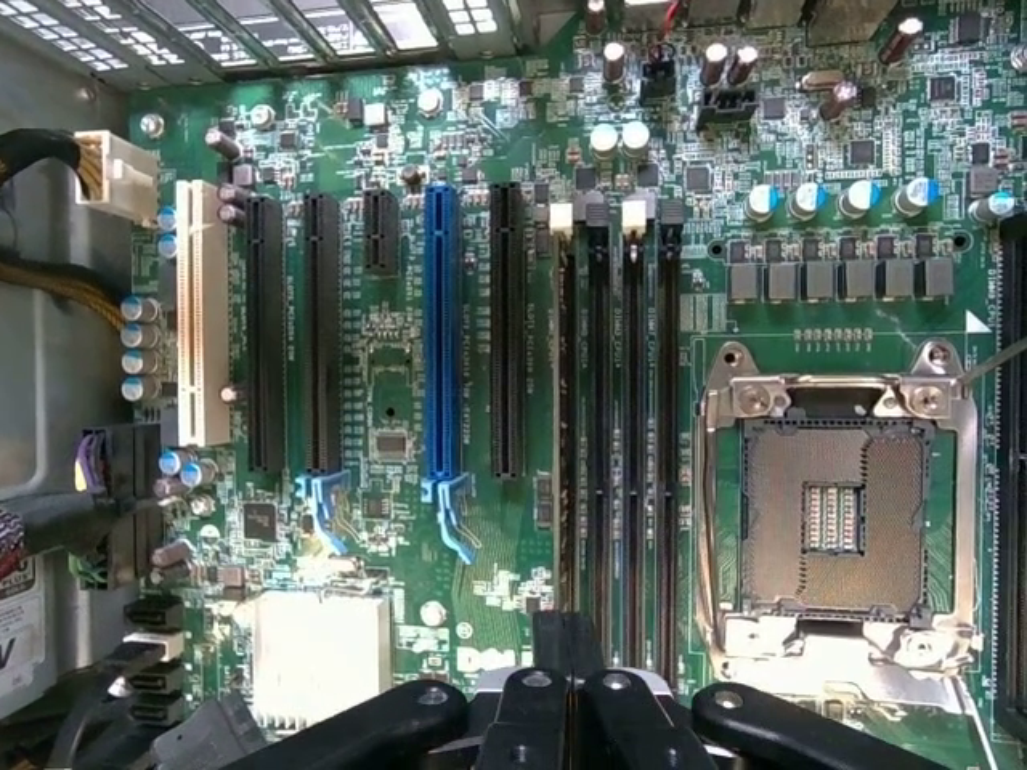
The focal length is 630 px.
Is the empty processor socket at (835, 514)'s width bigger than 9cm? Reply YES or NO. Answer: NO
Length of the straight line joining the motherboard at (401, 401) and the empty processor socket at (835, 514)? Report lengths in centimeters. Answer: 13.7
